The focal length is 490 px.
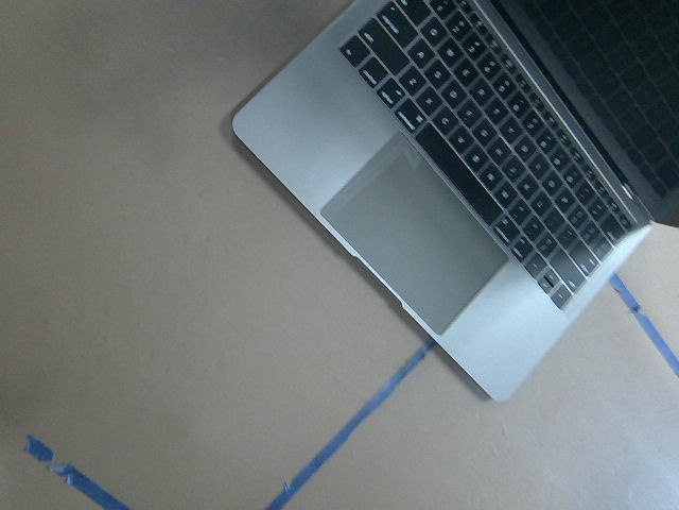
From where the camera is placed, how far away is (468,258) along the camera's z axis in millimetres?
390

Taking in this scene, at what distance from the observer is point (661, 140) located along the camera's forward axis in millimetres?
410

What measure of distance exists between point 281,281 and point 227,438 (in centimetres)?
11.7

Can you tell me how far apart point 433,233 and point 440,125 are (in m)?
0.08

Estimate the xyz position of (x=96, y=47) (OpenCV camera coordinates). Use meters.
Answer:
(-0.151, -0.130, 0.305)

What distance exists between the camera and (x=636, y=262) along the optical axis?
44.1cm

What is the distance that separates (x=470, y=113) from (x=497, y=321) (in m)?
0.17

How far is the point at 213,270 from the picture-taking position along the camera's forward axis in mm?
337

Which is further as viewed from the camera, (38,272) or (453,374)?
(453,374)

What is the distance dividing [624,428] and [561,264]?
174 millimetres

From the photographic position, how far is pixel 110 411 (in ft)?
1.07

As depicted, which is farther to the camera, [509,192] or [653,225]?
[653,225]

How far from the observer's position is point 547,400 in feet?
1.39

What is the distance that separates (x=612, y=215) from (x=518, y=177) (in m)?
0.10

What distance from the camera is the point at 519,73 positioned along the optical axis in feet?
1.27

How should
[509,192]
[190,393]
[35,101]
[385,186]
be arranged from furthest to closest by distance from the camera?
[509,192] > [385,186] > [190,393] > [35,101]

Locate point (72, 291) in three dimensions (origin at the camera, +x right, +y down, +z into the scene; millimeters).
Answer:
(-170, 21, 313)

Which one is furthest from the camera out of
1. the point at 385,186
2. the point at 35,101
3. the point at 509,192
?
the point at 509,192

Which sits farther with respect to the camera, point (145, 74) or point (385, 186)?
point (385, 186)

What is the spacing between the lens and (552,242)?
410 mm

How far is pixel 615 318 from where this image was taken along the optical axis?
0.44m

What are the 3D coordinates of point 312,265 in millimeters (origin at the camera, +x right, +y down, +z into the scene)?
(-20, 5, 356)

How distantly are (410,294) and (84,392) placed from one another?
0.23m
